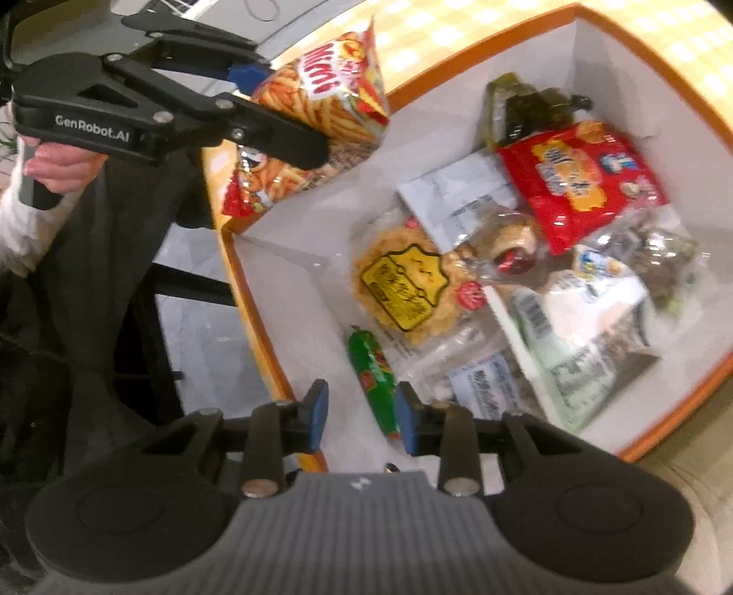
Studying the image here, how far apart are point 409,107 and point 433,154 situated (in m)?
0.053

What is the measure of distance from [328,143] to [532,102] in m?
0.156

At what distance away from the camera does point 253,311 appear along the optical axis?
20.3cm

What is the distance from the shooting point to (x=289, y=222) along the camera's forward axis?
0.220 meters

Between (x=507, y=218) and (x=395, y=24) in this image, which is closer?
(x=507, y=218)

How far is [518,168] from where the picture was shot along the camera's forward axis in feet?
0.682

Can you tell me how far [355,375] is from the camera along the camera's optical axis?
0.253 meters

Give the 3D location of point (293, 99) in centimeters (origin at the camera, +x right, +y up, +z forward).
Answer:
(-2.8, 8.6, 12.1)

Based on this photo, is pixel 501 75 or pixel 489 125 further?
pixel 489 125

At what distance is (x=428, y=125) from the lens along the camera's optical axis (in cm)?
19.0

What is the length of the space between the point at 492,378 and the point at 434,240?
101 millimetres

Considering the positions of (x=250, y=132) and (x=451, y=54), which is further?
(x=451, y=54)

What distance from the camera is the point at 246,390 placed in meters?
1.081

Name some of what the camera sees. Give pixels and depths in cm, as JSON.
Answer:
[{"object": "green sausage stick", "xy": [374, 373], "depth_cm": 23.9}, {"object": "round cracker pack", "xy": [403, 284], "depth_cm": 23.5}, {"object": "red pack", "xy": [582, 179], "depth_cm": 18.8}]

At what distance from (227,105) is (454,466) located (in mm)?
137

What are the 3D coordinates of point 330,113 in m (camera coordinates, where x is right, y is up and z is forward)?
(-0.013, 0.078, 0.122)

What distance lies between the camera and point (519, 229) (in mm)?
204

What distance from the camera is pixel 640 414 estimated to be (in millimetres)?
134
